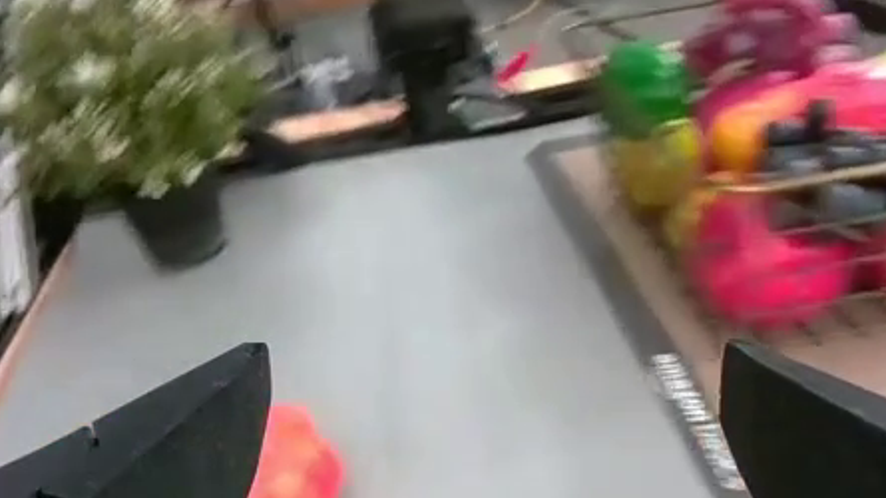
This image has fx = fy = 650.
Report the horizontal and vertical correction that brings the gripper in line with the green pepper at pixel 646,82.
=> right by 12.7 centimeters and up by 1.6 centimeters
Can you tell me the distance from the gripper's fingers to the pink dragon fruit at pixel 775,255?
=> approximately 26.6 centimeters
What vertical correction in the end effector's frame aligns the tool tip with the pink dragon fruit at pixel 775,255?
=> down by 5.4 centimeters
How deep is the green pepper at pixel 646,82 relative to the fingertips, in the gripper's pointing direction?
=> approximately 36.8 centimeters
